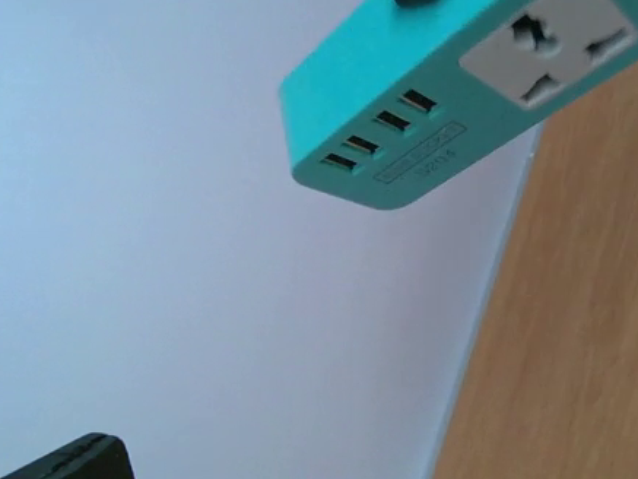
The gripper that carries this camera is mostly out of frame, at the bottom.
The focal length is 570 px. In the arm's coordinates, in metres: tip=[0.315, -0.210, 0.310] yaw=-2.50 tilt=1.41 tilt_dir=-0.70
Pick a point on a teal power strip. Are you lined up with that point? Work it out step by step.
Teal power strip: at (408, 95)
Spot straight below the gripper: right of the picture
Error right in the picture ≈ 0.019 m (as if seen from straight overhead; perspective puts the point's pixel left of the landing spot)
Error up in the picture ≈ 0.091 m
Picture right, in the arm's axes = (cos(yaw), sin(yaw)) = (cos(-2.50), sin(-2.50)) = (-0.801, -0.598)
Picture up, in the arm's axes = (-sin(yaw), cos(yaw)) = (0.598, -0.801)
Move = error right * picture right + error up * picture up = 0.019 * (-0.801, -0.598) + 0.091 * (0.598, -0.801) = (0.039, -0.084) m
Target = tip + move = (0.315, -0.210) + (0.039, -0.084) = (0.354, -0.294) m
Length of the move = sqrt(0.039^2 + (-0.084)^2) = 0.093 m
Lined up (within 0.02 m)? 0.093 >= 0.02, so no
